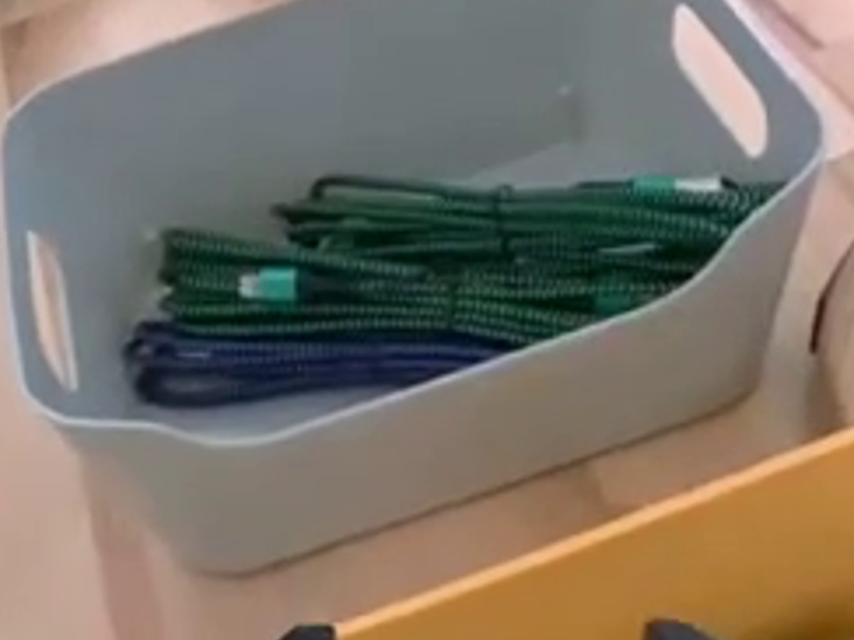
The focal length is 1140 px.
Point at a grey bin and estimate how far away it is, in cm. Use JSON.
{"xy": [481, 64], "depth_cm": 35.1}
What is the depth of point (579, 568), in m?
0.201
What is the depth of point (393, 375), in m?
0.328
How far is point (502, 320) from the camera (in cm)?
31.2
